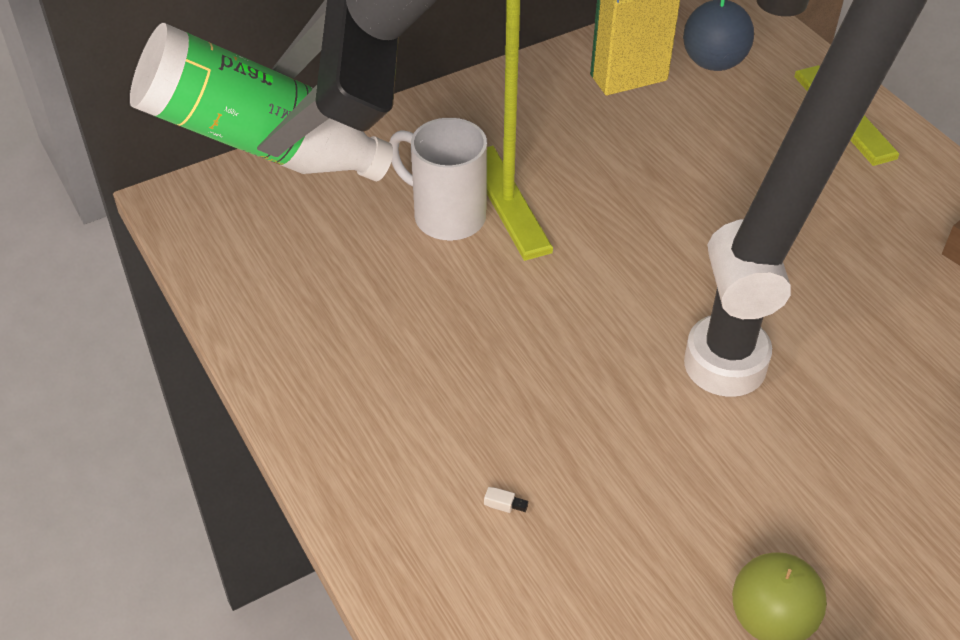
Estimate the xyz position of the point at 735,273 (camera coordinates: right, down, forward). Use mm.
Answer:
(203, -37, 967)

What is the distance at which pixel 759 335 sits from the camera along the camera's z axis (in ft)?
3.516

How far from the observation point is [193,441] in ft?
5.162

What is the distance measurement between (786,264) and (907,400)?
0.183 metres

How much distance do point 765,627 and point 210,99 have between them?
1.757ft

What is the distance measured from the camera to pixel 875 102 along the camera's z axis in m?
1.341

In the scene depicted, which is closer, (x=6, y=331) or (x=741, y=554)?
(x=741, y=554)

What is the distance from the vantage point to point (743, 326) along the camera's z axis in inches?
40.14

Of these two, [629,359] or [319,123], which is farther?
[629,359]

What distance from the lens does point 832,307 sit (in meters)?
1.141

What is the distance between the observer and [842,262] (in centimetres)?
117.9

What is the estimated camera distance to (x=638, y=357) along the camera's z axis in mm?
1100

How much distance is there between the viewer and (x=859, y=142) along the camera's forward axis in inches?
50.42

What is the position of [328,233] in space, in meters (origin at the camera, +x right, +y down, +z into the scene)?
(-0.150, -0.085, 1.204)

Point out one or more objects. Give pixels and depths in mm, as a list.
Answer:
- bottle [243, 105]: 806 mm
- mug [446, 187]: 1146 mm

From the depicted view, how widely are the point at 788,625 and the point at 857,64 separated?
1.301 ft

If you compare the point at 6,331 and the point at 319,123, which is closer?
the point at 319,123

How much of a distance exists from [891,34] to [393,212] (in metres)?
0.558
